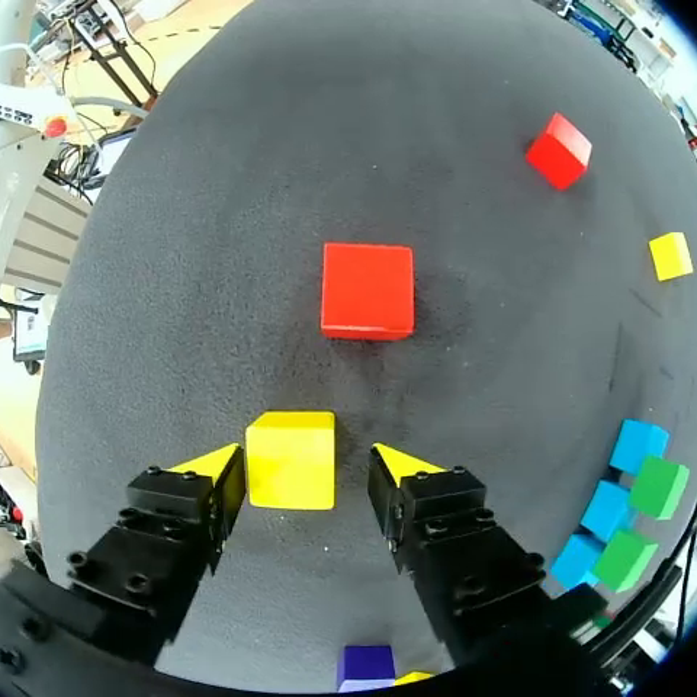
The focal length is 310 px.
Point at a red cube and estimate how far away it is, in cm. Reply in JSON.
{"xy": [368, 301], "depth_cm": 9.4}
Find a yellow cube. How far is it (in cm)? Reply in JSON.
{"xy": [289, 443], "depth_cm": 9.3}
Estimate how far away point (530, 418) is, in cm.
11.4
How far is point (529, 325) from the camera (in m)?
0.117
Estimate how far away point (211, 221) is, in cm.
13.2
